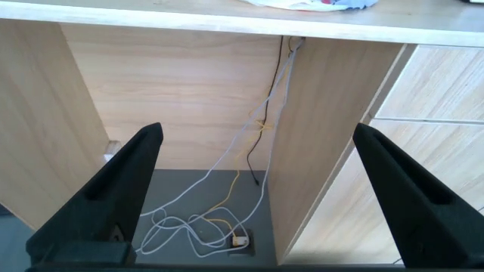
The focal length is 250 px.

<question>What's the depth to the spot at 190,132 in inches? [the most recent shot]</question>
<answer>Around 43.3 inches</answer>
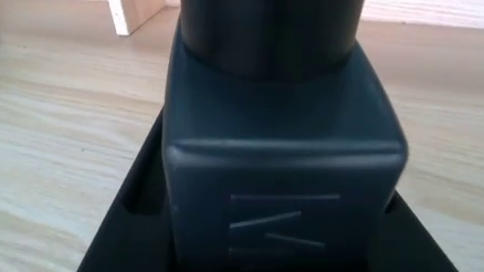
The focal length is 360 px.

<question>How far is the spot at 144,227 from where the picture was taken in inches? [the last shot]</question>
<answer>Around 3.0 inches</answer>
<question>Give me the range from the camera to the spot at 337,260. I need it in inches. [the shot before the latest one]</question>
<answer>Around 38.4 inches</answer>
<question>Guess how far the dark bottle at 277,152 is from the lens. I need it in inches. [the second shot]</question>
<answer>Around 2.2 inches</answer>
